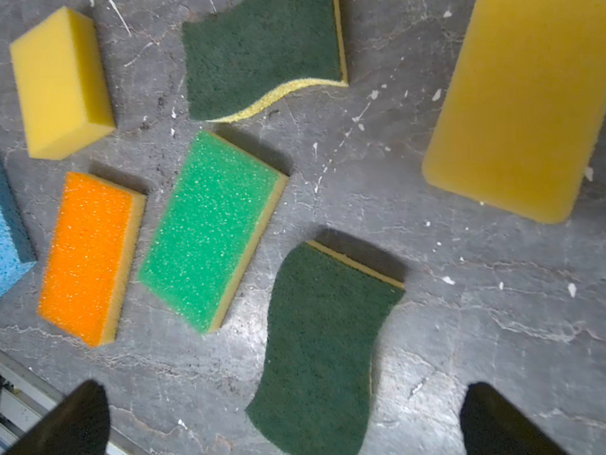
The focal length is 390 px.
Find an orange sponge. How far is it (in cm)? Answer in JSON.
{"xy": [99, 210], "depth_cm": 30.3}
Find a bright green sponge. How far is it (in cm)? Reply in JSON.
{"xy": [227, 191], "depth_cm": 26.0}
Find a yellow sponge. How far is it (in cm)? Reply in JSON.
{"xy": [556, 18], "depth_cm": 18.9}
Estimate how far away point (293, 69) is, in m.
0.242
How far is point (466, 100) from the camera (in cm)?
20.2
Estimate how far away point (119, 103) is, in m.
0.327
